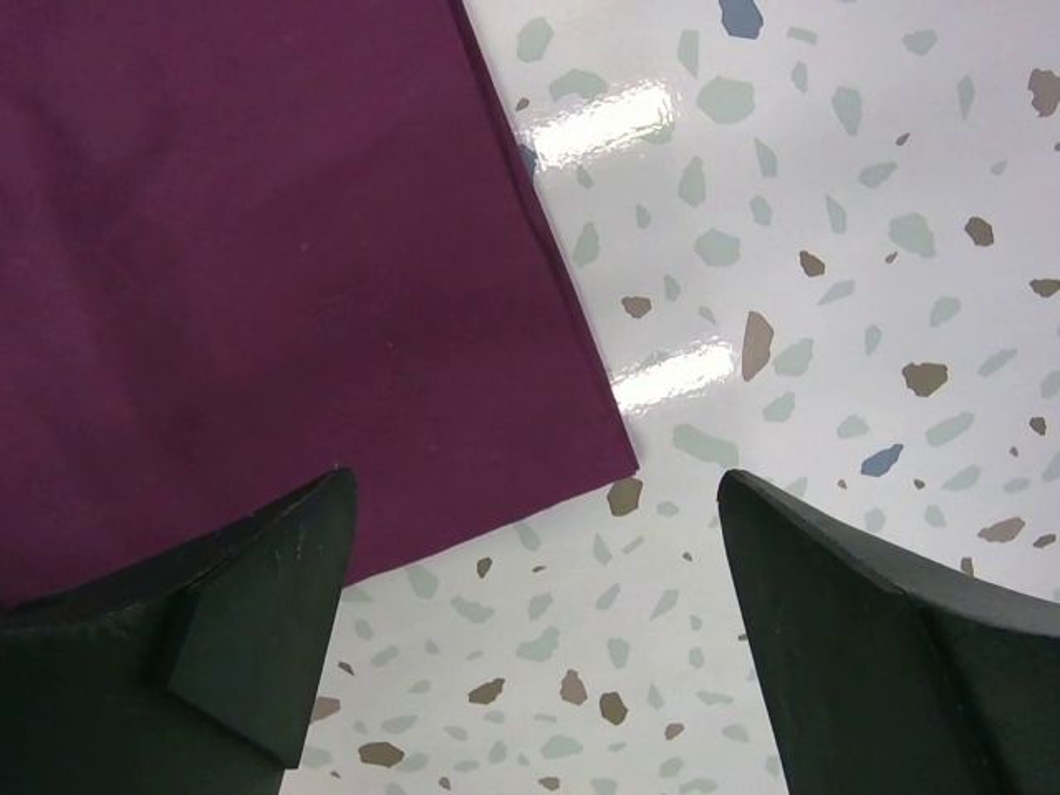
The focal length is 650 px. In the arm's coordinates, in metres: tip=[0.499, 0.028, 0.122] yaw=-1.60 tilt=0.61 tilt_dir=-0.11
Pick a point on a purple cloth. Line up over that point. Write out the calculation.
Purple cloth: at (282, 265)
Going straight down, the gripper lands at: (524, 382)
Offset right in the picture ≈ -0.086 m
Offset up in the picture ≈ 0.044 m
Picture right, in the arm's axes = (cos(yaw), sin(yaw)) = (cos(-1.60), sin(-1.60)) = (-0.029, -1.000)
Picture up, in the arm's axes = (-sin(yaw), cos(yaw)) = (1.000, -0.029)
Move = offset right × picture right + offset up × picture up = -0.086 × (-0.029, -1.000) + 0.044 × (1.000, -0.029) = (0.046, 0.085) m
Target = tip + move = (0.499, 0.028) + (0.046, 0.085) = (0.545, 0.113) m
Distance to move = √(0.046² + 0.085²) = 0.097 m
Lined up to begin with (within 0.02 m)? 0.097 ≥ 0.02, so no
